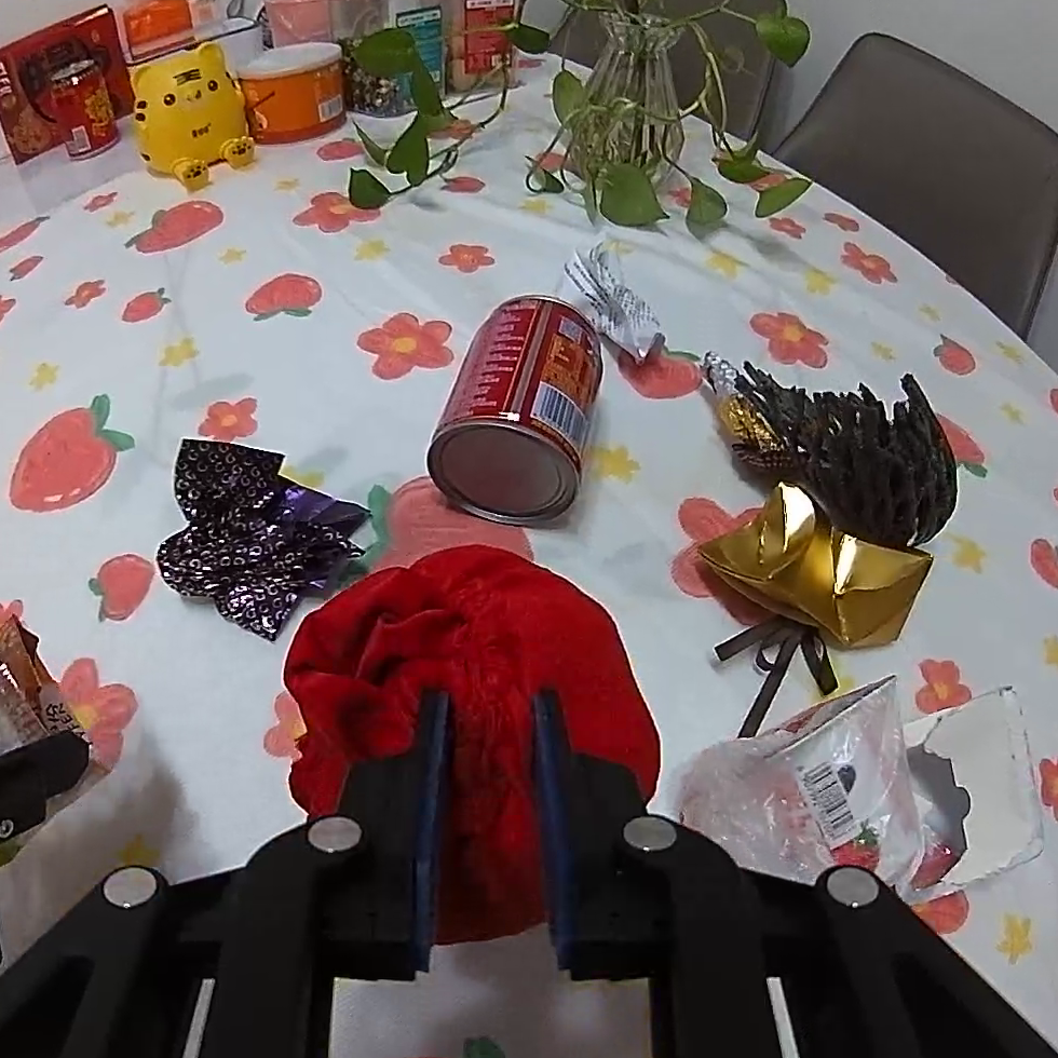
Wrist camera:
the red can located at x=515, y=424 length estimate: 11 centimeters
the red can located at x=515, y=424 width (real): 6 centimeters
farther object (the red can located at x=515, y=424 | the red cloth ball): the red can
